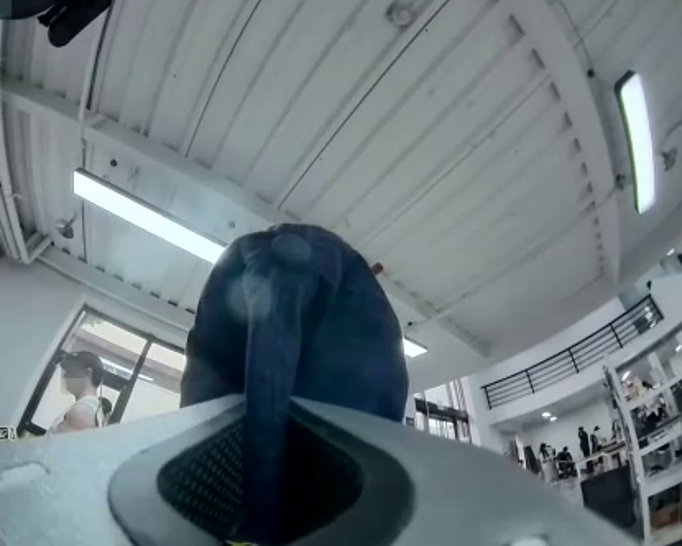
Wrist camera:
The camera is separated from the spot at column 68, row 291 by 1.68 meters.
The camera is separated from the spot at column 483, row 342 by 3.32 meters.
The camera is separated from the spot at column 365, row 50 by 1.04 meters.
